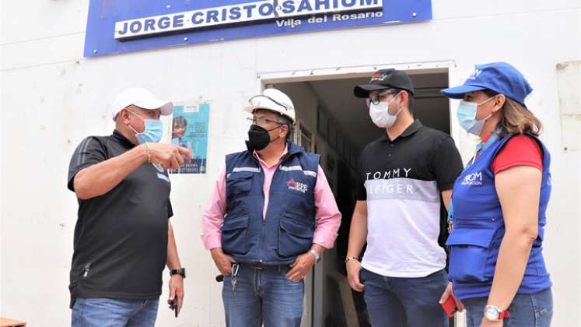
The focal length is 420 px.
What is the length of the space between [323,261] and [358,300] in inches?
58.6

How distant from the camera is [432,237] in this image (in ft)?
6.90

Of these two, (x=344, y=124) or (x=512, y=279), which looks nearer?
(x=512, y=279)

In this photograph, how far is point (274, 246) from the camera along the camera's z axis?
2.31 m

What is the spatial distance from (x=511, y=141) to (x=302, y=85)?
3.18 metres

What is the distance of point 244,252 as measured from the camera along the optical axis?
2336mm

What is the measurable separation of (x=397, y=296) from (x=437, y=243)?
332mm

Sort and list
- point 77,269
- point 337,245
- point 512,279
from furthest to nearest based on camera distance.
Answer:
point 337,245, point 77,269, point 512,279

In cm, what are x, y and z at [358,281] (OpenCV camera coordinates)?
(36, 63, 228)

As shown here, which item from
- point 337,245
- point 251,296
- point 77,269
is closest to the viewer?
point 77,269

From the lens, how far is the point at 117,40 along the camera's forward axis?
3836 mm

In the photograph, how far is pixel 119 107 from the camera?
7.47ft

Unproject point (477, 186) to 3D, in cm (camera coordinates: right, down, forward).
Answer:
(68, 8, 153)

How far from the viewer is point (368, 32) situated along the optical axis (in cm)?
324

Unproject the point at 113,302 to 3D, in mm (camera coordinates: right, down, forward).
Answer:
(-813, 637, 1947)

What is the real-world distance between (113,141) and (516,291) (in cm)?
195

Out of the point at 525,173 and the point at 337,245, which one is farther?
the point at 337,245

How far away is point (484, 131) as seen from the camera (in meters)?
1.69

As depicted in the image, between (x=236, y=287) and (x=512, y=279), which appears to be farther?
(x=236, y=287)

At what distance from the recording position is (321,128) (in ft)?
17.5

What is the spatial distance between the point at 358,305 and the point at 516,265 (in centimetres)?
497

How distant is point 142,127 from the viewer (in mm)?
2305

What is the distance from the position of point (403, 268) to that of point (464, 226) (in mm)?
570
